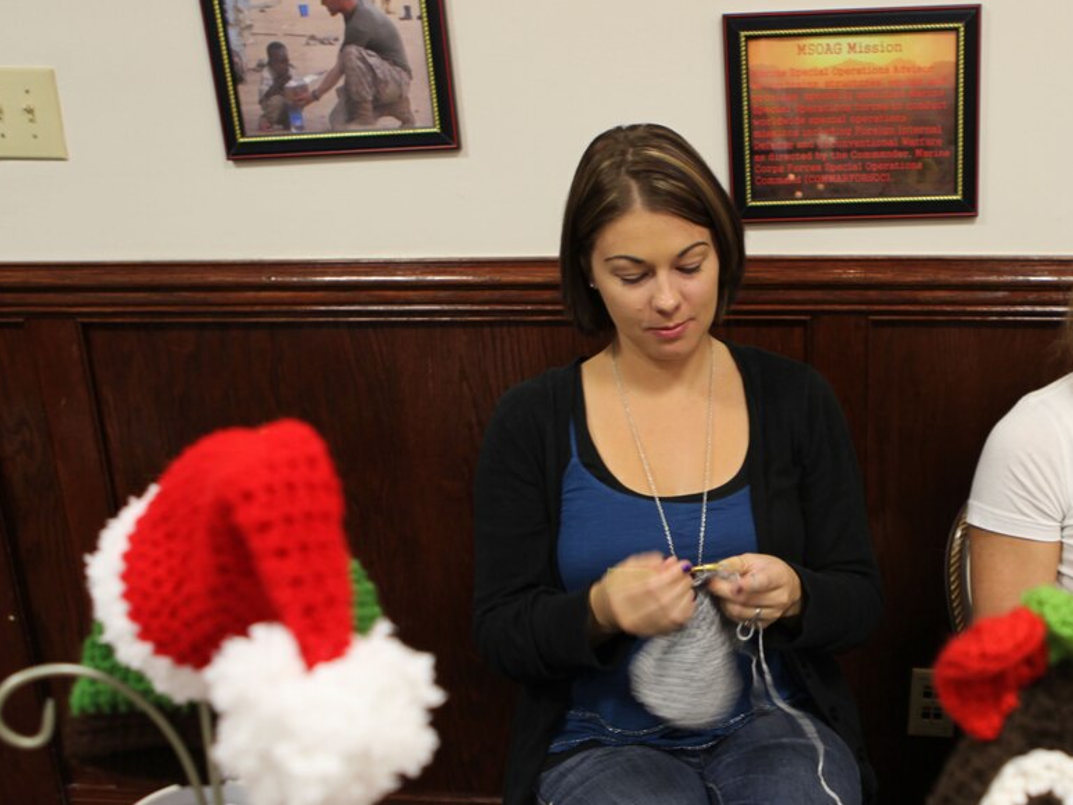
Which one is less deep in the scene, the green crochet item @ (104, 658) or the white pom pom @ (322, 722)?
The white pom pom.
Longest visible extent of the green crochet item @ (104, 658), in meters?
0.180 m.
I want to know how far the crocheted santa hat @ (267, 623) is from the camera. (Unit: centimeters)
77.7 cm.
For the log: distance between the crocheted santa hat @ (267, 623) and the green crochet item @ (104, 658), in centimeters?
13.8 cm.
